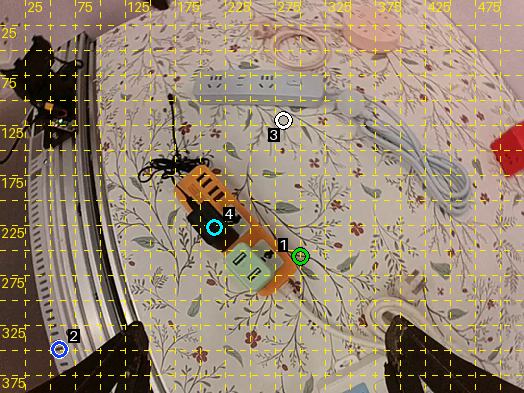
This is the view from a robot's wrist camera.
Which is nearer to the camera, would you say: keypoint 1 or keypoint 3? Keypoint 1 and keypoint 3 differ in depth, and the closer of them is keypoint 1.
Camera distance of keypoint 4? The depth of keypoint 4 is 9.3 inches.
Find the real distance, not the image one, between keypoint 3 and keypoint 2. Going straight from keypoint 3 to keypoint 2 covers 17.6 inches.
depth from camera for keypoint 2 From the viewpoint of this photo, keypoint 2 is 10.8 inches away.
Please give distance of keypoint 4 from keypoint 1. Measured in 3D, the distance from keypoint 4 to keypoint 1 is 4.4 inches.
